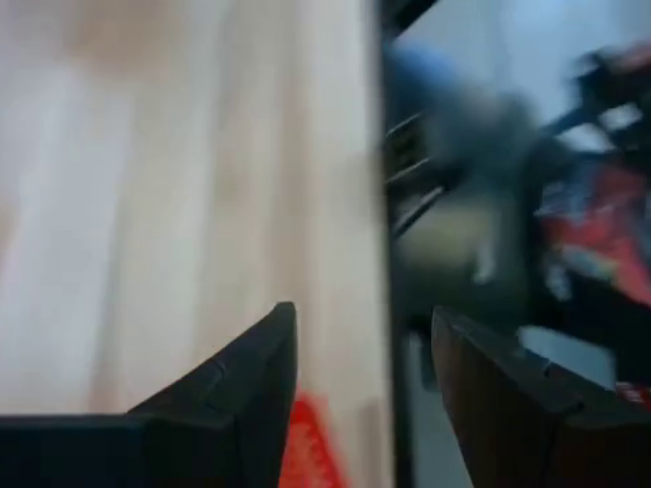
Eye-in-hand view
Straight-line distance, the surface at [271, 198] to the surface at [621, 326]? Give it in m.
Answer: Roughly 0.606 metres
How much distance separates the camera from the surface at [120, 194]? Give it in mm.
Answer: Roughly 249 millimetres
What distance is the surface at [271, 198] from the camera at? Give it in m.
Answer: Roughly 0.312 metres
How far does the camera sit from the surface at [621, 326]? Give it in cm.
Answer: Roughly 64.7 centimetres
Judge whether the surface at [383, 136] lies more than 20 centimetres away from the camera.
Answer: Yes
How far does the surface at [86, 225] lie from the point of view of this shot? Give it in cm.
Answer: Roughly 23.2 centimetres
